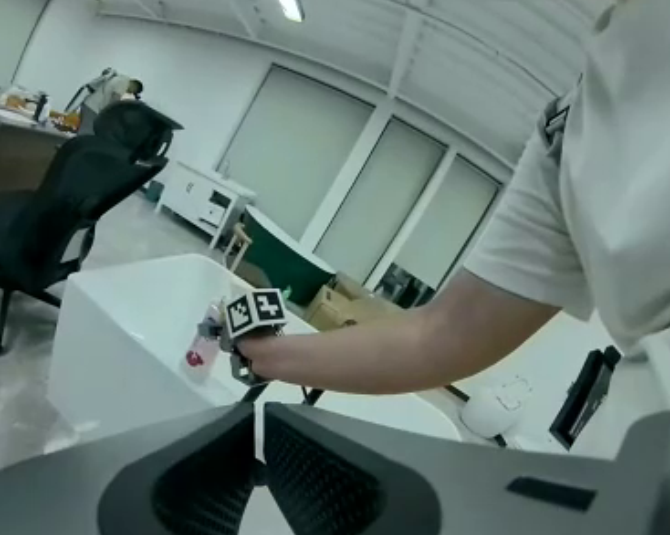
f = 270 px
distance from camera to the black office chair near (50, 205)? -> About 508 mm
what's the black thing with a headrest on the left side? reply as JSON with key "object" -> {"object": "office chair"}
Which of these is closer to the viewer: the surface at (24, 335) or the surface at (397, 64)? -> The surface at (24, 335)
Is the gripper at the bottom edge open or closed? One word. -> Closed
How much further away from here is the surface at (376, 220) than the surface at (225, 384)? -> About 2918 mm
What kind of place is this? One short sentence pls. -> It's an indoor office or workshop room with white walls and large covered windows.
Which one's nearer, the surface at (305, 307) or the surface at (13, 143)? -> The surface at (13, 143)
